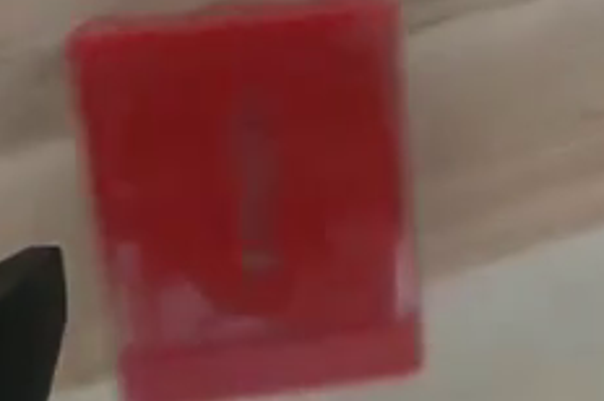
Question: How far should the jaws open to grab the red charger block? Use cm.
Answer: About 4.6 cm

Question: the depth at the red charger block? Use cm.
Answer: About 12.1 cm

